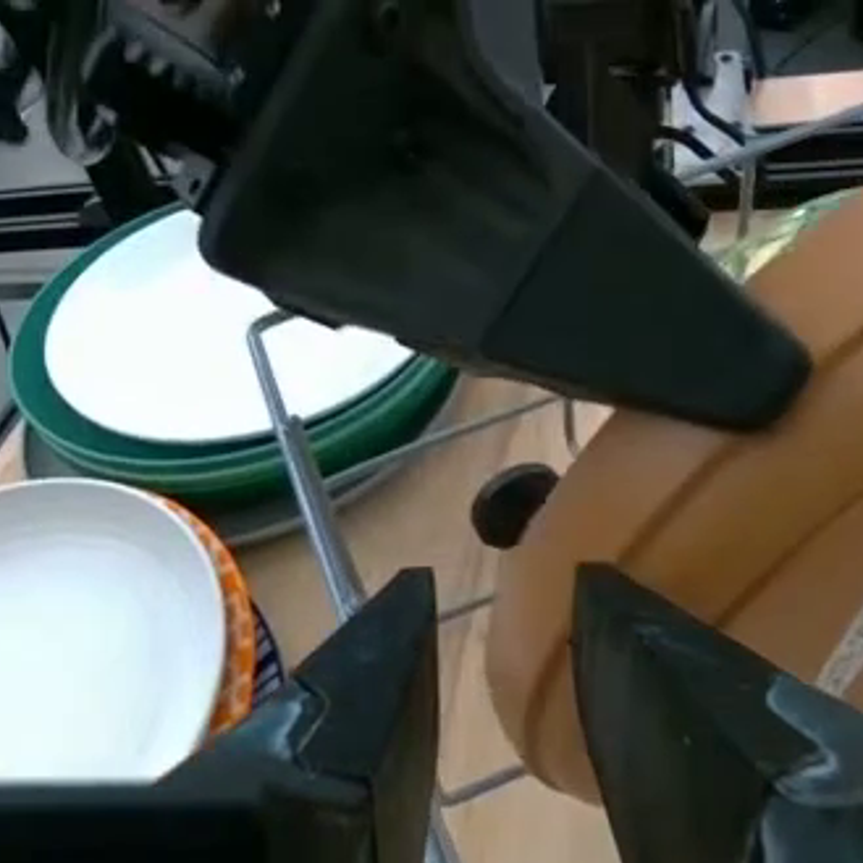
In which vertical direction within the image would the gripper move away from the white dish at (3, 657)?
Up
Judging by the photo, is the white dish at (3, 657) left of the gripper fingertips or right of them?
Left
